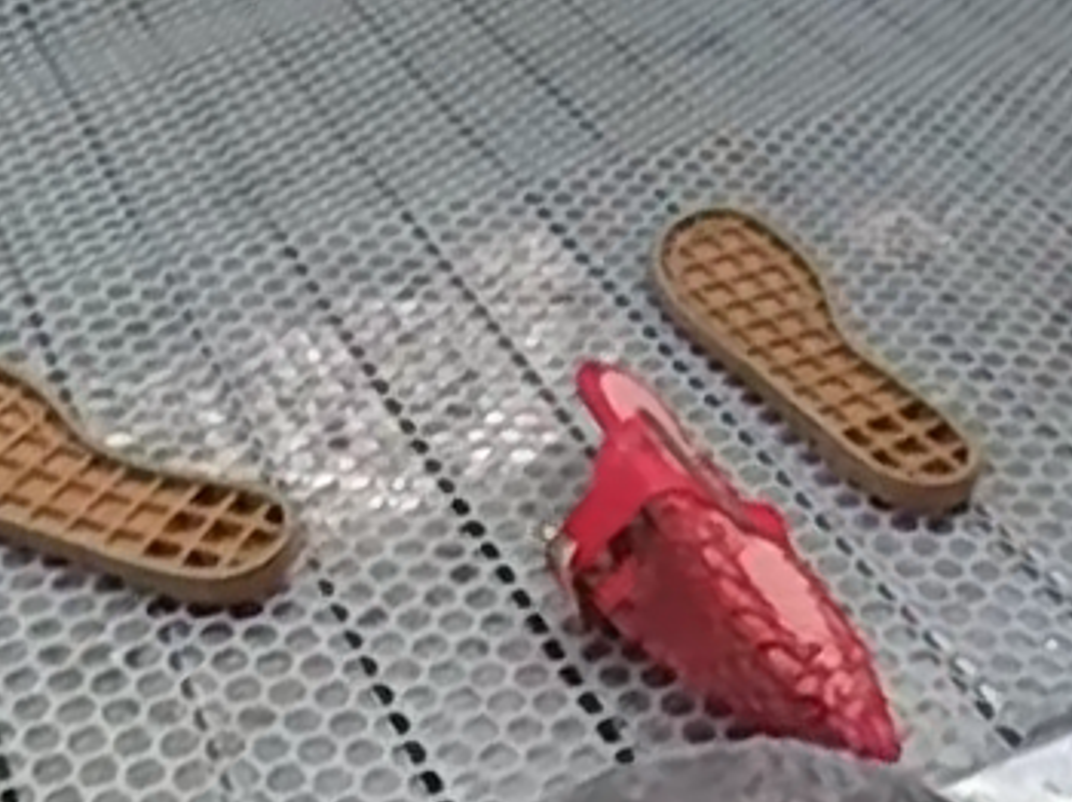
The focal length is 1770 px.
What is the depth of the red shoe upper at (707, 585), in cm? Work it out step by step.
Edge pixels: (587, 361), (893, 761)
Actual span ≈ 19.1 cm
Span in the image = √((893 - 587)² + (761 - 361)²) = 504 px
Depth = focal length × actual span / span in the image = 1770 × 19.1 / 504 = 67.1 cm
